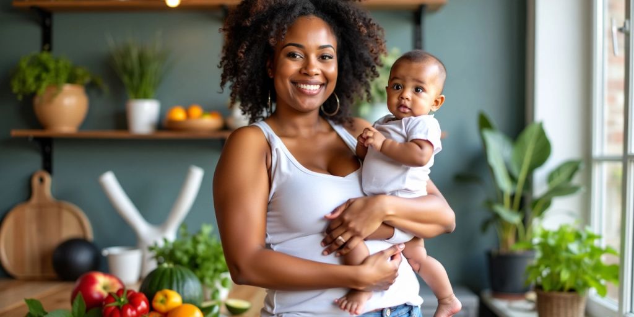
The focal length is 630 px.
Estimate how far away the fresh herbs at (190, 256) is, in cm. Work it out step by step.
Opposite edges: (149, 250), (222, 250)
True span ≈ 28.2 cm
Span in pixels = 222 - 149 = 73 px
Distance = focal length * true span / span in pixels = 630 * 28.2 / 73 = 243.4 cm
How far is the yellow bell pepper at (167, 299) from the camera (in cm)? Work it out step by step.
Opposite edges: (151, 301), (182, 301)
True span ≈ 9.5 cm
Span in pixels = 182 - 151 = 31 px
Distance = focal length * true span / span in pixels = 630 * 9.5 / 31 = 193.1 cm
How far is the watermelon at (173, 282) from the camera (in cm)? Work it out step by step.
Opposite edges: (139, 286), (203, 291)
True span ≈ 21.1 cm
Span in pixels = sqrt((203 - 139)^2 + (291 - 286)^2) = 64 px
Distance = focal length * true span / span in pixels = 630 * 21.1 / 64 = 207.7 cm
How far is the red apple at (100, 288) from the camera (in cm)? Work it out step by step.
Opposite edges: (72, 303), (109, 273)
True span ≈ 15.8 cm
Span in pixels = sqrt((109 - 72)^2 + (303 - 273)^2) = 48 px
Distance = focal length * true span / span in pixels = 630 * 15.8 / 48 = 207.4 cm
